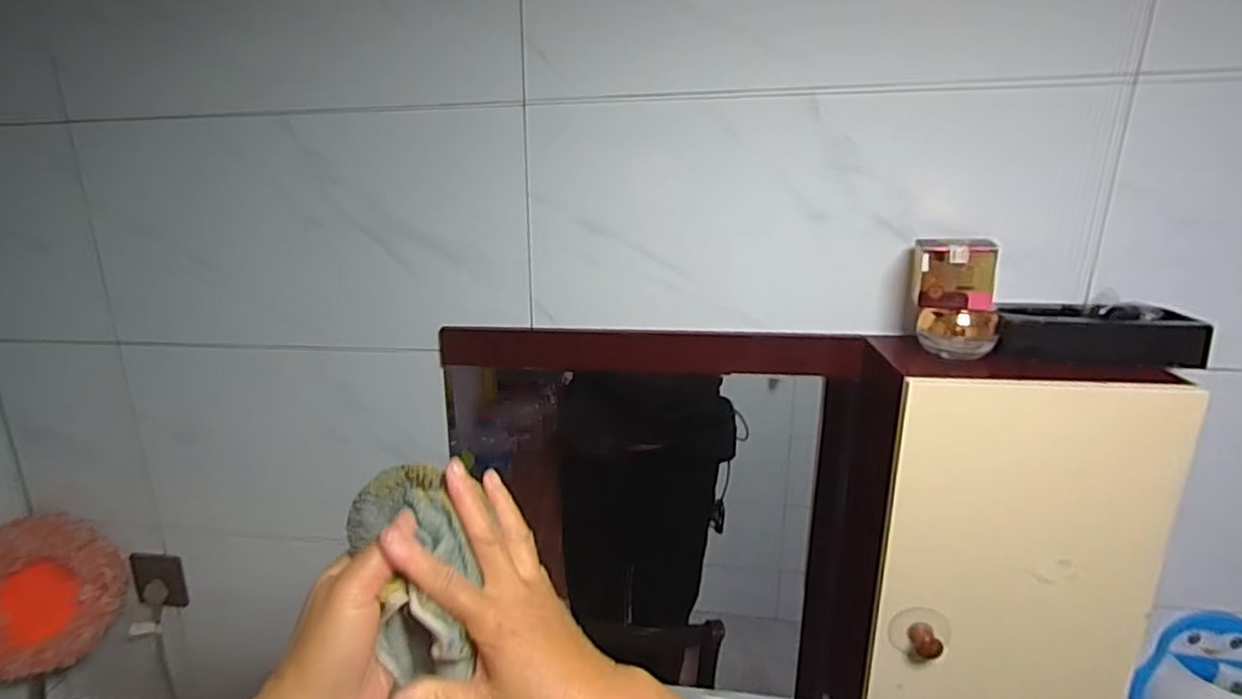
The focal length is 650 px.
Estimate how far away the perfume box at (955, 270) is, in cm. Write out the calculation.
Edge pixels: (913, 274), (997, 274)
True size ≈ 8.1 cm
Size in pixels = 997 - 913 = 84 px
Distance from the camera = focal length * true size / size in pixels = 650 * 8.1 / 84 = 62.7 cm
